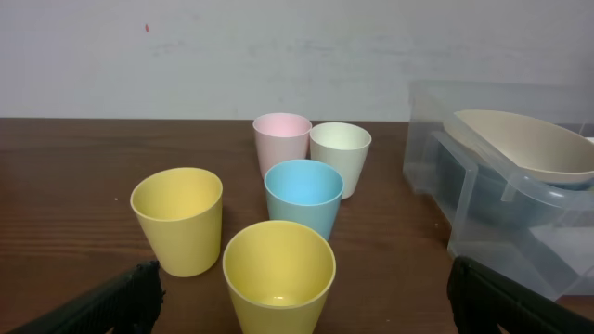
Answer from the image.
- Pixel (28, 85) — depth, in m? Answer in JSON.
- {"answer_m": 0.538}
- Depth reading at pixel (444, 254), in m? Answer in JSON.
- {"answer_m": 0.327}
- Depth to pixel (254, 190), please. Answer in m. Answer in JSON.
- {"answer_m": 0.408}
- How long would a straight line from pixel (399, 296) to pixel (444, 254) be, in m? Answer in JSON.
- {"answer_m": 0.083}
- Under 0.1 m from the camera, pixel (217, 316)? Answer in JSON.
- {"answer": false}
